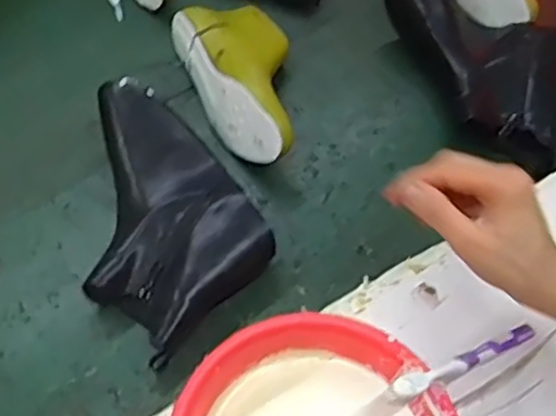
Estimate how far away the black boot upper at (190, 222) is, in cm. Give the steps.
Edge pixels: (98, 91), (262, 273)
Actual size parallel to the image plane ≈ 23.2 cm
Apparent size = √((262 - 98)² + (273 - 91)²) = 245 px
Focal length ≈ 690 px
Distance from the camera = focal length · actual size / apparent size = 690 · 23.2 / 245 = 65.3 cm
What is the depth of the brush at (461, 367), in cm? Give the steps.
Edge pixels: (388, 395), (535, 331)
Actual size parallel to the image plane ≈ 11.6 cm
Apparent size = √((535 - 388)² + (395 - 331)²) = 160 px
Distance from the camera = focal length · actual size / apparent size = 690 · 11.6 / 160 = 50.0 cm
